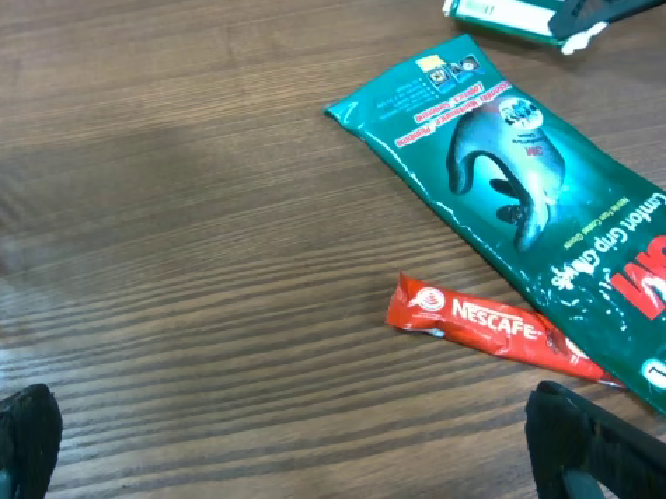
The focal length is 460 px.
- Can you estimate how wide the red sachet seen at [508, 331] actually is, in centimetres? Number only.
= 2.8
